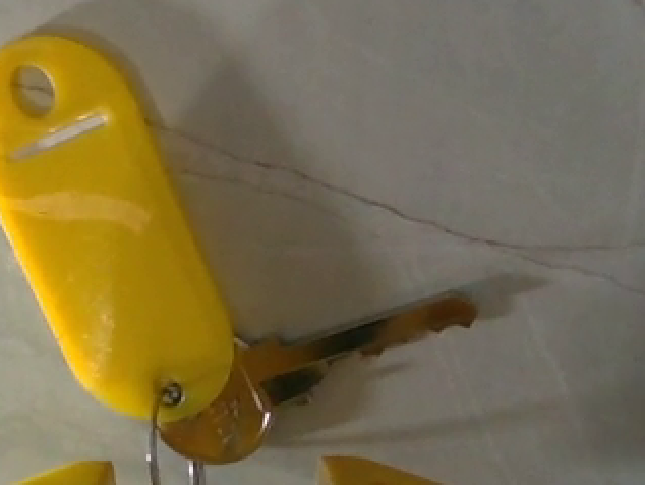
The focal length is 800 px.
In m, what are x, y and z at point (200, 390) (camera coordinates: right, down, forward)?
(-0.015, 0.018, 0.095)

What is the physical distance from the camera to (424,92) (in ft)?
0.27

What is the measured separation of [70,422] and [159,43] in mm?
53

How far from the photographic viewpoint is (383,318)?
9.3 centimetres

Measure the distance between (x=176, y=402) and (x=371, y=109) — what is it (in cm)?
4.2

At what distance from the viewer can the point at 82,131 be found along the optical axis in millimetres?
86

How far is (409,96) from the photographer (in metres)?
0.08

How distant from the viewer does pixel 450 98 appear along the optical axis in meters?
0.08

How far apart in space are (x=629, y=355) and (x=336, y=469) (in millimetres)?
34

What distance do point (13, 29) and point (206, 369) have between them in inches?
1.78

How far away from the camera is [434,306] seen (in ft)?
0.30

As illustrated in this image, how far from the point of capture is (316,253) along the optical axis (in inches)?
3.60

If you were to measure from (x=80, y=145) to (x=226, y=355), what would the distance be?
0.098 feet

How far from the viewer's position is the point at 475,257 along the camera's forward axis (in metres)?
0.09

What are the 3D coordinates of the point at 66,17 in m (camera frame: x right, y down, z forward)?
(-0.028, -0.025, 0.084)

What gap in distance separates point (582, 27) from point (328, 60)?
0.080ft

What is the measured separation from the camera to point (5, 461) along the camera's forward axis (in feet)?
0.36

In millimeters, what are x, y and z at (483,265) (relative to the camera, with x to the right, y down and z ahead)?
(17, 2, 90)
